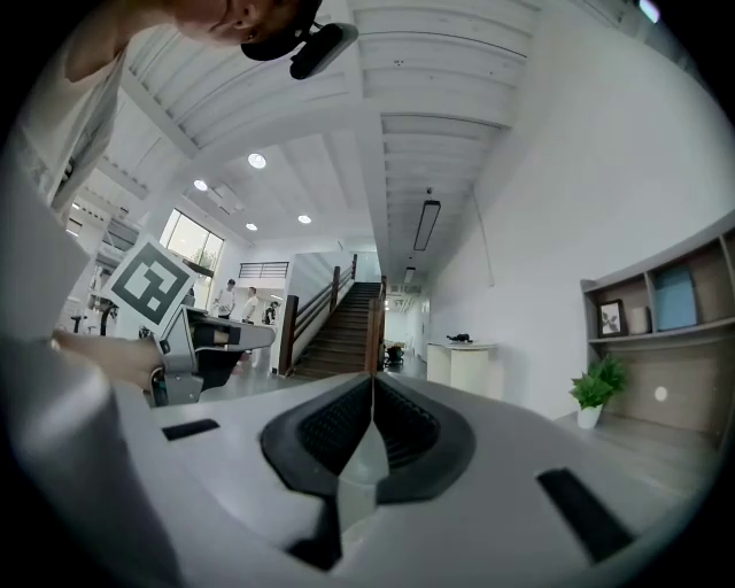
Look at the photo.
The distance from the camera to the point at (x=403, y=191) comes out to 6.8 ft.
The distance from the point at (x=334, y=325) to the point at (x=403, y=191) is 10.1 ft.
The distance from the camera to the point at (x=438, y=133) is 4.1 ft.
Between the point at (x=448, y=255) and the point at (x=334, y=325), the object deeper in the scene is the point at (x=334, y=325).
